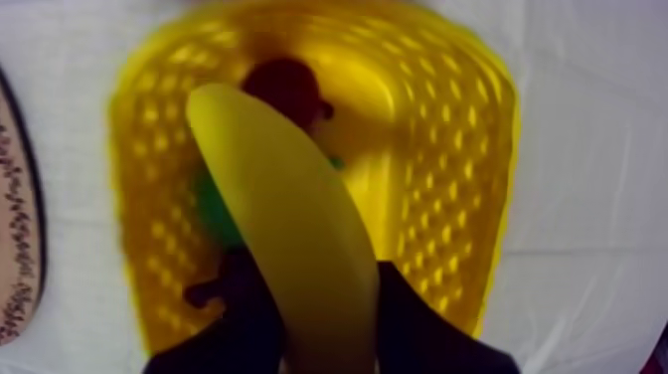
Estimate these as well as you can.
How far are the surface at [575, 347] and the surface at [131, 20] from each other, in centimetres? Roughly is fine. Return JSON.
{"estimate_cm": 55}

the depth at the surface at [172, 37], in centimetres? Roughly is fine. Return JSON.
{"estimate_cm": 13}

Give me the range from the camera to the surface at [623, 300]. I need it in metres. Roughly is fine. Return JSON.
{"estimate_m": 0.39}

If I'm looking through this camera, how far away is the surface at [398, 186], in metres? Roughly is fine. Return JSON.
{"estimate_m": 0.26}

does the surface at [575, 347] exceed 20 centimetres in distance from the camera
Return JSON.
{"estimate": true}

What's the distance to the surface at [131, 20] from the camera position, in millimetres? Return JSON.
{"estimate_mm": 203}

